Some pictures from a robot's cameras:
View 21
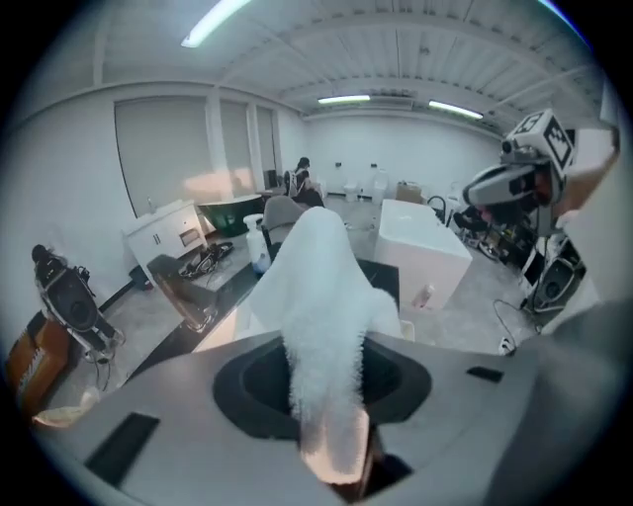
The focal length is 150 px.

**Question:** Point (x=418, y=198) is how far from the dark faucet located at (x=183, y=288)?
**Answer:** about 4.53 m

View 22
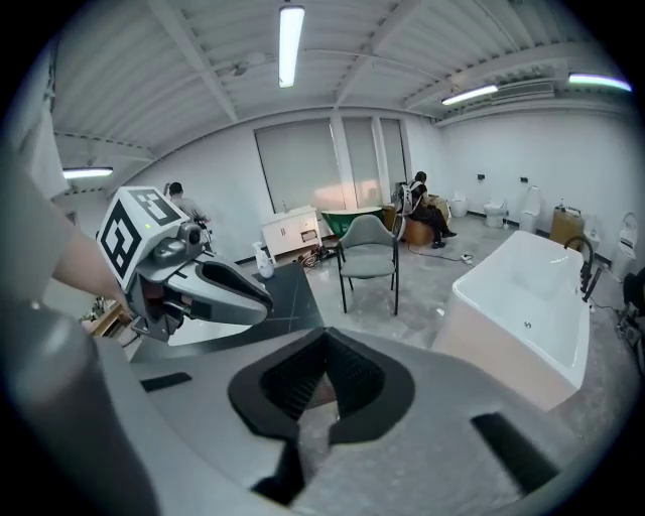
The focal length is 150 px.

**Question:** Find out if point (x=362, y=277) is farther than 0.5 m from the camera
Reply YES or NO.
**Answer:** YES

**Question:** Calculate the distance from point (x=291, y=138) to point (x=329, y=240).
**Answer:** about 2.29 m

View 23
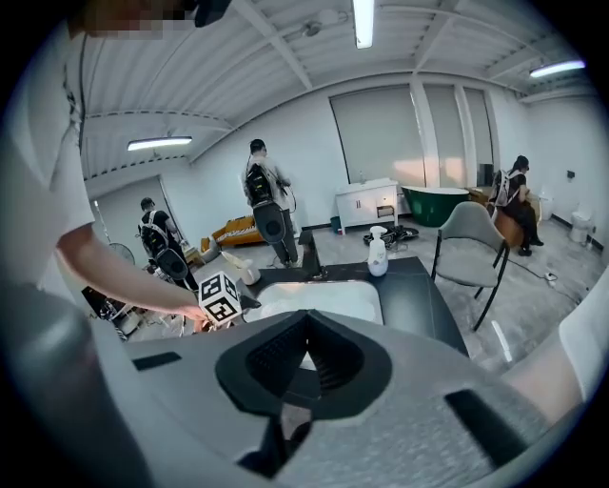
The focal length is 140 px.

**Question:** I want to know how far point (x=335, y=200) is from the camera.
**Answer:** about 2.89 m

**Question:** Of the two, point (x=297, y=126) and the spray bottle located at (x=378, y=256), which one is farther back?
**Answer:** point (x=297, y=126)

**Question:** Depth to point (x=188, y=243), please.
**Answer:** about 3.59 m

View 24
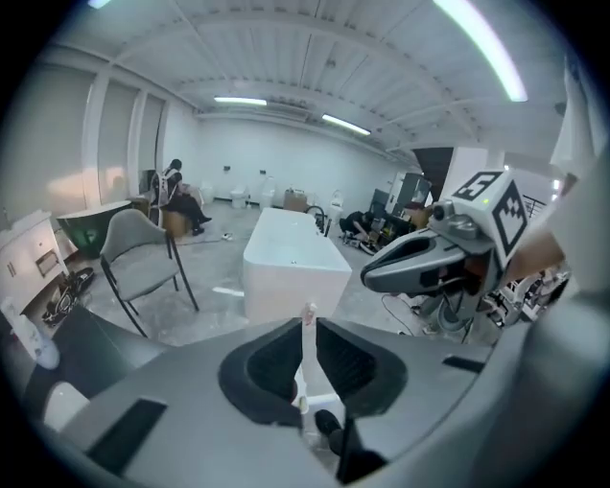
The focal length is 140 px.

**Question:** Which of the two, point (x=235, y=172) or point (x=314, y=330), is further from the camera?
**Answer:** point (x=235, y=172)

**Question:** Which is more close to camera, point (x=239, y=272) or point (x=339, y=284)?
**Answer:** point (x=339, y=284)

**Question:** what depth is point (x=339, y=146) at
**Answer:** about 3.87 m

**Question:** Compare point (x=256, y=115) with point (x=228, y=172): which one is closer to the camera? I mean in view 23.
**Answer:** point (x=256, y=115)

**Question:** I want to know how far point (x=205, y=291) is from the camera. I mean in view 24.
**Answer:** about 1.17 m

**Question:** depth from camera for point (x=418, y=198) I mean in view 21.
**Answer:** about 3.37 m

